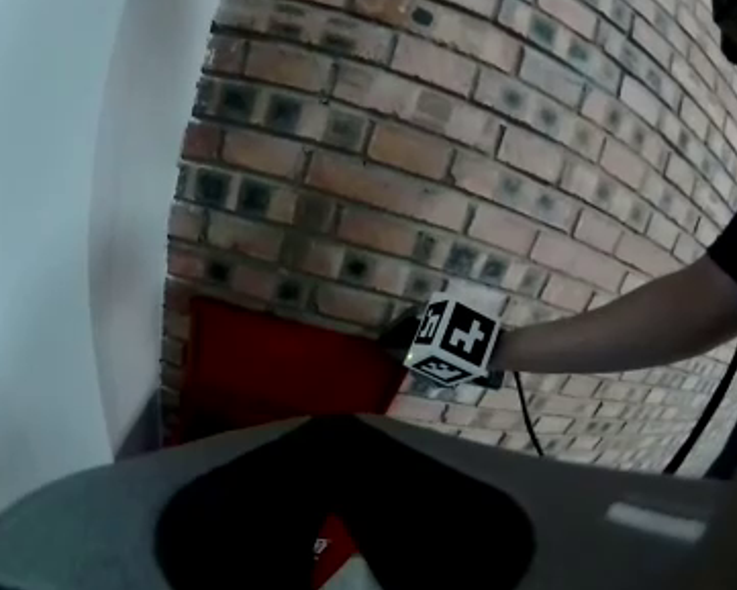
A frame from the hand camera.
Which one is more in the foreground, pixel (301, 19) or the brick wall near (499, 60)?
pixel (301, 19)

Pixel (137, 270) vs pixel (84, 239), which is nearer the lens?
pixel (84, 239)

Which is at less depth: pixel (527, 19) or pixel (558, 262)?
pixel (527, 19)

Find the depth of pixel (386, 125). (Unit: centimetres) No need to be exact. Number only.
37

What is the distance between the camera and pixel (139, 380), in centimetres? No need to be exact. Number only.
42

